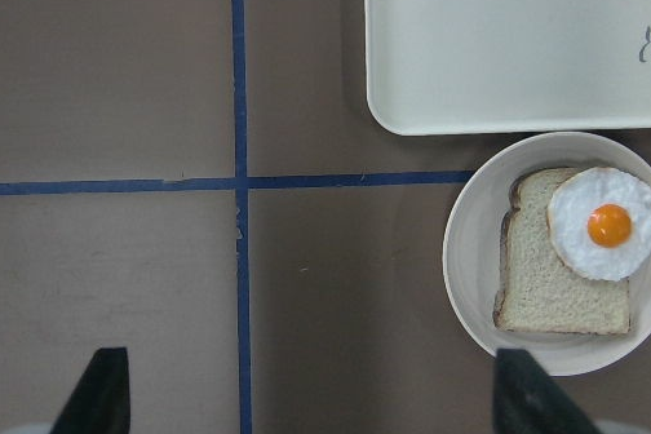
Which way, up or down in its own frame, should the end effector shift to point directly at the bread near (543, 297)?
down
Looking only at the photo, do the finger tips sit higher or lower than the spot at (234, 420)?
higher
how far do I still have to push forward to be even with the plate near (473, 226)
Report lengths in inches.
approx. 13.2 inches
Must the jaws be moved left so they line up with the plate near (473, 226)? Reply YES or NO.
NO
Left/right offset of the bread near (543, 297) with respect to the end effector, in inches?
8.4 inches to the right
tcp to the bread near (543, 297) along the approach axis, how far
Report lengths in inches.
approx. 12.5 inches
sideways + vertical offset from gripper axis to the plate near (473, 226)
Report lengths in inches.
6.4 inches to the right / 1.8 inches down
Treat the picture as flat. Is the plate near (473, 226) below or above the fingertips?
above
